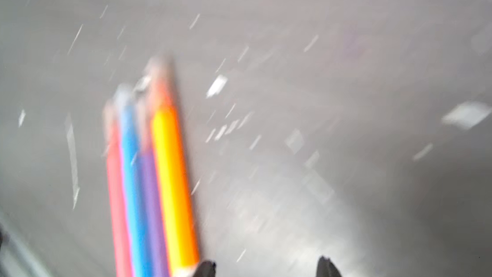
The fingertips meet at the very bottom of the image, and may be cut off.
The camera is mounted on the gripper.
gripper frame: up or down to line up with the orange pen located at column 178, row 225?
You'd move down.
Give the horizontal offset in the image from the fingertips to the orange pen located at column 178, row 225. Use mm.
Should be 54 mm left.
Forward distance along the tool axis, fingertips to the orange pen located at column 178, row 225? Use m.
0.073 m.
